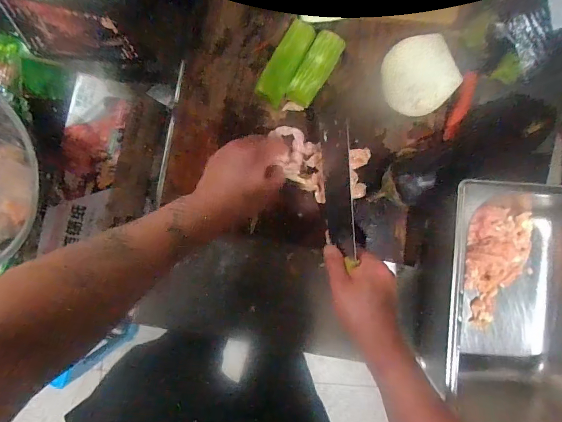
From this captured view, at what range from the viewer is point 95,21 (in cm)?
44.6

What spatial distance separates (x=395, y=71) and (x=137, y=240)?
393 mm

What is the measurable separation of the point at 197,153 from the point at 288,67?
0.171 m

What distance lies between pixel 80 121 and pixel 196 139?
147 mm

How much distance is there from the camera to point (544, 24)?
0.469m

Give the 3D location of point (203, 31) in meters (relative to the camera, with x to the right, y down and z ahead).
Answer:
(-0.109, -0.253, 0.499)

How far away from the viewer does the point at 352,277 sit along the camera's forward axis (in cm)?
39.7

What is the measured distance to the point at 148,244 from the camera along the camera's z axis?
36.0cm

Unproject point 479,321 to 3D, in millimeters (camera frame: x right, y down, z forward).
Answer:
(313, 174, 557)

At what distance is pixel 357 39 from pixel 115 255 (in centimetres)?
42.3

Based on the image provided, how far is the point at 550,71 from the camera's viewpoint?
0.490 metres

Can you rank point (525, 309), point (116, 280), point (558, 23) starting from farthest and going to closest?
point (525, 309)
point (558, 23)
point (116, 280)

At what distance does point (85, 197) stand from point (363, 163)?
0.377m

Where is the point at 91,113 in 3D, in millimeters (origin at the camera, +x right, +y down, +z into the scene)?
(-246, -126, 460)

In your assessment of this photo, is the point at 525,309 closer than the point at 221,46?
No

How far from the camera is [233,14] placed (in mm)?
497

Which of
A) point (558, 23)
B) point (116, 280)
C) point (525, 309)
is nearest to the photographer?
point (116, 280)

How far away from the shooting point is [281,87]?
0.476 metres

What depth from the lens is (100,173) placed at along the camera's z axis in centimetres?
46.3

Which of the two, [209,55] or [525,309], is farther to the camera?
[525,309]

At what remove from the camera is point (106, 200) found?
0.469 m

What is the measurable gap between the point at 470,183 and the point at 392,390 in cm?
24.2
